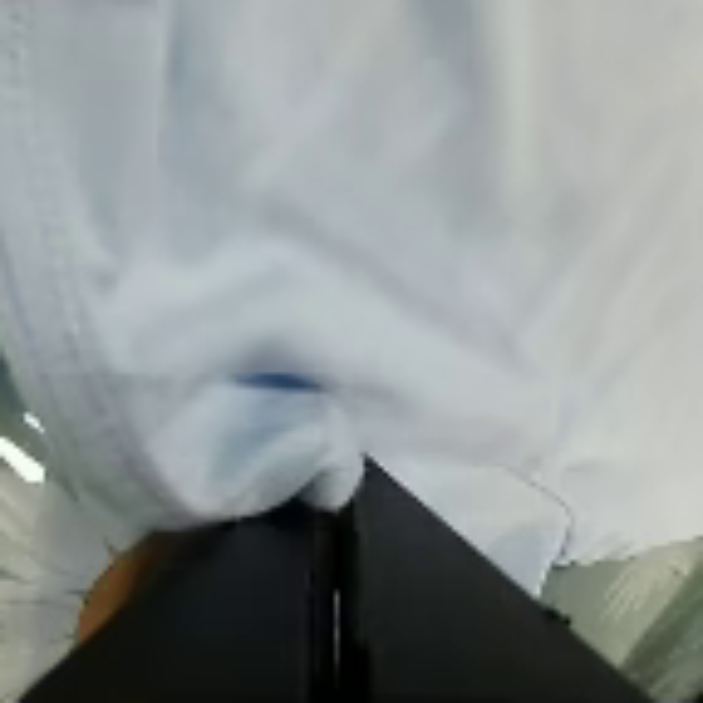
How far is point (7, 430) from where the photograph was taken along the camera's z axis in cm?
16.3

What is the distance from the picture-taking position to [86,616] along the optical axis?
19.9 cm

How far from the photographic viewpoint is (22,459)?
169 mm

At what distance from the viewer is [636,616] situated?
0.509 meters

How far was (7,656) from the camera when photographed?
19.0 cm

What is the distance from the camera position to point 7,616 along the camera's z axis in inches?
7.32
